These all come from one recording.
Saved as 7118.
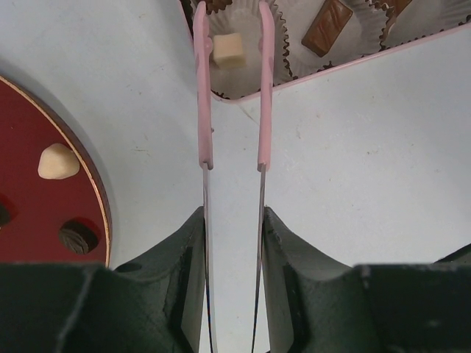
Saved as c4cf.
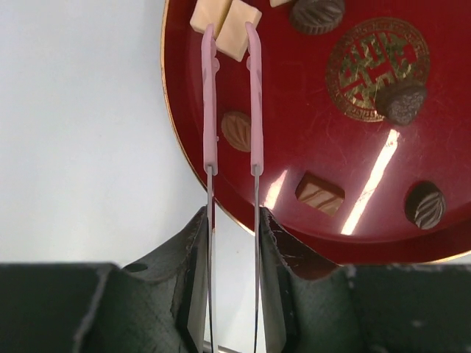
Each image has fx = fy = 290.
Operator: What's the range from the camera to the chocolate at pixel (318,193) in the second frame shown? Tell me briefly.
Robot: About 22.2 cm from the camera.
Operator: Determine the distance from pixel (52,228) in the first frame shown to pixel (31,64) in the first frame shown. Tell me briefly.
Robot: It's about 14.8 cm.
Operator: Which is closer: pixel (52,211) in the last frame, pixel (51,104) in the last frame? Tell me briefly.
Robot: Pixel (51,104) in the last frame is closest.
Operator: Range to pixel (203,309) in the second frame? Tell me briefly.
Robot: Its depth is about 10.3 cm.
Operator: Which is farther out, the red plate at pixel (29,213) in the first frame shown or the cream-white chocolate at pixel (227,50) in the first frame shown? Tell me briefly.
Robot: The red plate is the farther one.
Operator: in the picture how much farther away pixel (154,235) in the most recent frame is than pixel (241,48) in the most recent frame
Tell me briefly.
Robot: Something like 8.1 cm.
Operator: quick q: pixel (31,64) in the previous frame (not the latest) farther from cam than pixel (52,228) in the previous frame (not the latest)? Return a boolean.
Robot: false
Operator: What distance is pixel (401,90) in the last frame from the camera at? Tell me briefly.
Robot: It's 19.4 cm away.
